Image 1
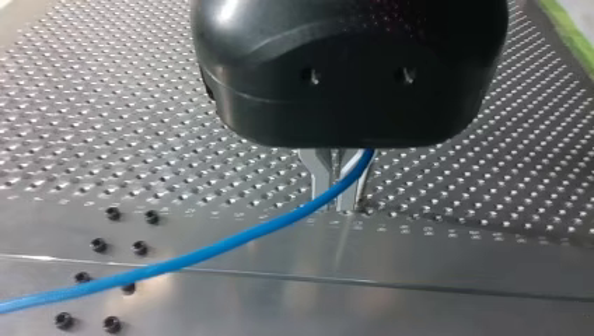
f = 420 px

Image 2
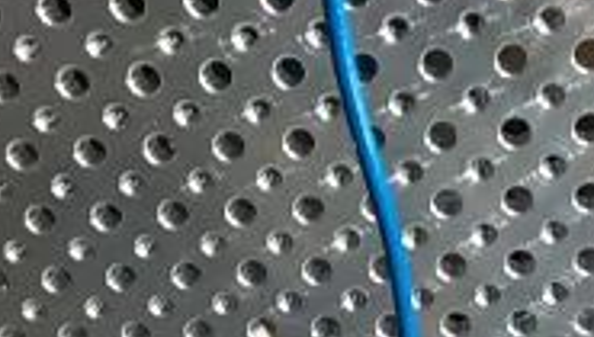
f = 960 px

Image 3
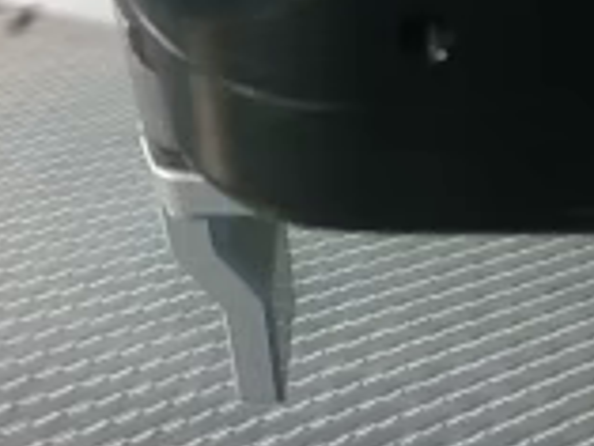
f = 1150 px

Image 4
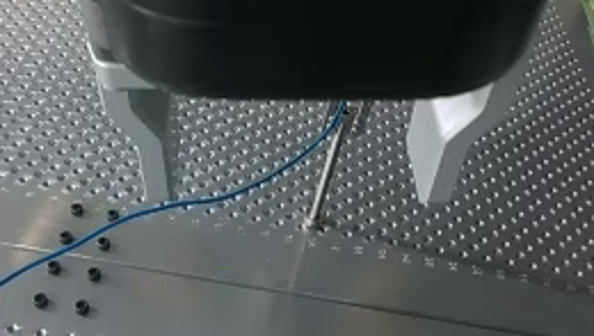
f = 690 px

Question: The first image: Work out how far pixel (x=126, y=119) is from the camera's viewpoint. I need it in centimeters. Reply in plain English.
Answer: 42.2 centimeters from the camera.

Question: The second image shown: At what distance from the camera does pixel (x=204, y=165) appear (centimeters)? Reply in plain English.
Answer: Estimated at 28.2 centimeters.

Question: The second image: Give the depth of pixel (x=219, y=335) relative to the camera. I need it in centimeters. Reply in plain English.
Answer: Pixel (x=219, y=335) sits about 30.2 centimeters away.

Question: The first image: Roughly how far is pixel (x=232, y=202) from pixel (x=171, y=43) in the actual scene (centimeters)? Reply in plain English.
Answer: Close to 27.8 centimeters.

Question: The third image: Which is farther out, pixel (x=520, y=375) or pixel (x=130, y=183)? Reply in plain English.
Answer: pixel (x=130, y=183)

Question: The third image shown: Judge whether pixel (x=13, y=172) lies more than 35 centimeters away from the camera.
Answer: yes

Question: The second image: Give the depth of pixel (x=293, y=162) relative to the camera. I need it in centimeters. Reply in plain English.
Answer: Close to 27.6 centimeters.

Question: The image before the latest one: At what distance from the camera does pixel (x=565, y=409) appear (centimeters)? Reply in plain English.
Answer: About 52.5 centimeters.

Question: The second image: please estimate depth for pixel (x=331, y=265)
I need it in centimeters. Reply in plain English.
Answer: Somewhere near 28.6 centimeters.

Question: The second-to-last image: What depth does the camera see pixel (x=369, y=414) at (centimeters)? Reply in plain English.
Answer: Looks like 50.8 centimeters.

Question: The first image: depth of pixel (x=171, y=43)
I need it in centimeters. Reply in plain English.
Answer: 53.6 centimeters, roughly.

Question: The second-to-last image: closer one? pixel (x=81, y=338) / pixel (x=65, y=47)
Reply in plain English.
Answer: pixel (x=81, y=338)

